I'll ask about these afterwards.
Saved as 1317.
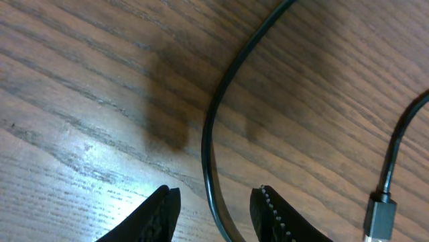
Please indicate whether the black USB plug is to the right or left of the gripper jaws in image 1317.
Right.
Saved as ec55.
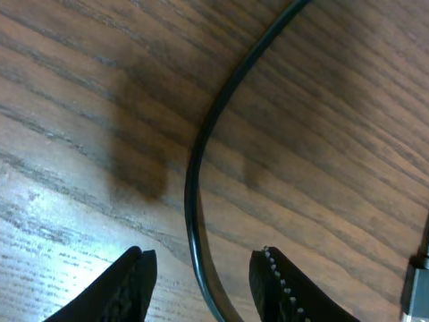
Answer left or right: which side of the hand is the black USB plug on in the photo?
Right.
